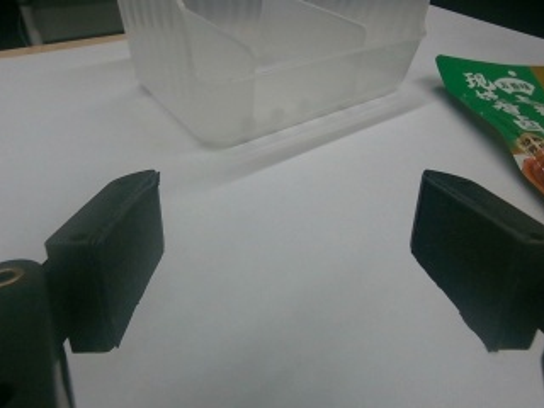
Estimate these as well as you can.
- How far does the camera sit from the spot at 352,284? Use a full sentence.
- By my estimate, the spot at 352,284 is 175 mm from the camera.
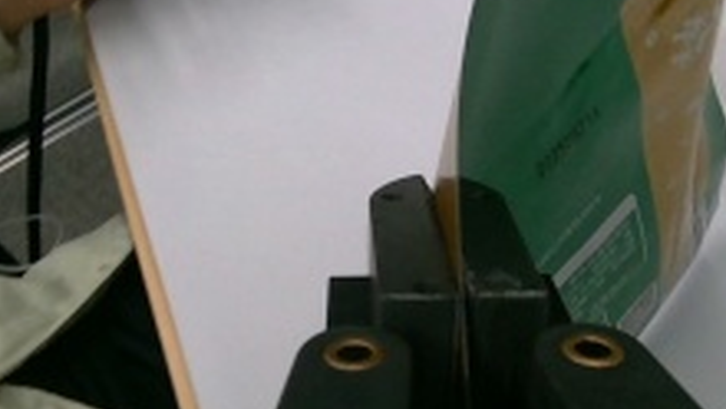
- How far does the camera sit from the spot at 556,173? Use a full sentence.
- By my estimate, the spot at 556,173 is 139 mm from the camera.
